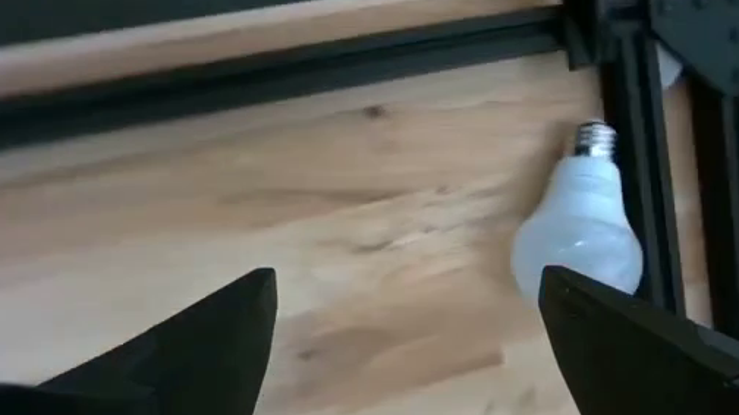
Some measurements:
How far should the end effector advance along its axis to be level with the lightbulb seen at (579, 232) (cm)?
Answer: 10.9
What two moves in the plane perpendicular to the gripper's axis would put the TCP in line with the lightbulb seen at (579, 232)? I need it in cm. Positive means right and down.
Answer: [+8.2, +3.3]
